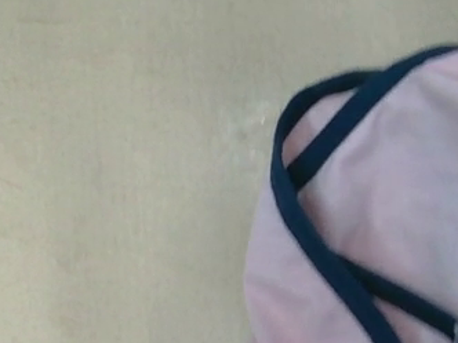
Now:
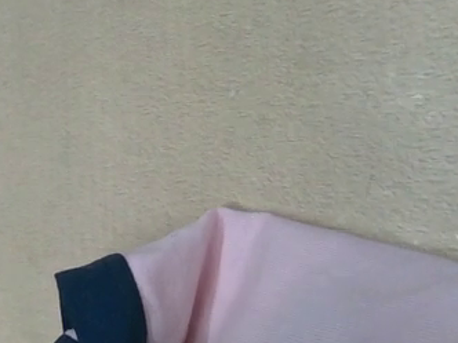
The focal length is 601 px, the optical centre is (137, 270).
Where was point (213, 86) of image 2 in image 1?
[227, 132]
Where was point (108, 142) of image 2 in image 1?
[138, 170]
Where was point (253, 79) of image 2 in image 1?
[257, 128]
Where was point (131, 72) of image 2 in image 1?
[159, 121]
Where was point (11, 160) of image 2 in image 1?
[40, 186]
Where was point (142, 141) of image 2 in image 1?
[169, 168]
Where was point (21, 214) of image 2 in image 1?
[50, 227]
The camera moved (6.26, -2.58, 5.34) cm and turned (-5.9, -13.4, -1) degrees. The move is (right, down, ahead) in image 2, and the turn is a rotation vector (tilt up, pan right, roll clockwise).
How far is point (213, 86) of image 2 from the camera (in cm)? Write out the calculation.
In image 1: (227, 132)
Lens distortion: small
Without the rotation = (227, 132) rotated by (5.9, 13.4, 1) degrees = (388, 56)
Shift in x = 388 - 213 = 175 px
Pixels from centre = 388 - 137 = 251 px
Depth = (focal length * move right - pixels from centre * move ahead) / shift = (601 * 6.26 - 251 * 5.34) / 175 = (3762.26 - 1340.34) / 175 = 2421.92 / 175 = 13.8 cm
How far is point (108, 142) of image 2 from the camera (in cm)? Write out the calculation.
In image 1: (138, 170)
Lens distortion: small
Without the rotation = (138, 170) rotated by (5.9, 13.4, 1) degrees = (286, 102)
Shift in x = 286 - 108 = 178 px
Pixels from centre = 286 - 137 = 149 px
Depth = (focal length * move right - pixels from centre * move ahead) / shift = (601 * 6.26 - 149 * 5.34) / 178 = (3762.26 - 795.66) / 178 = 2966.6 / 178 = 16.7 cm
